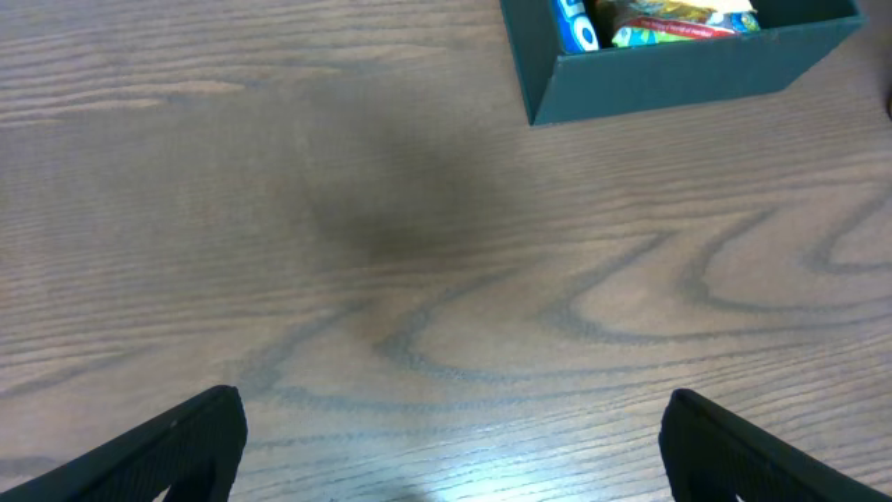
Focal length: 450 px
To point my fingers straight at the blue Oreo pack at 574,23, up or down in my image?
up
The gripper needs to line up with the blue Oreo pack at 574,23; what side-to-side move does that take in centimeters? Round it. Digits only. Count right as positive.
9
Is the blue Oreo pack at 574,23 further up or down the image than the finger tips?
up
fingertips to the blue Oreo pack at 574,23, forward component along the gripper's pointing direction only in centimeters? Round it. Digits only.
27
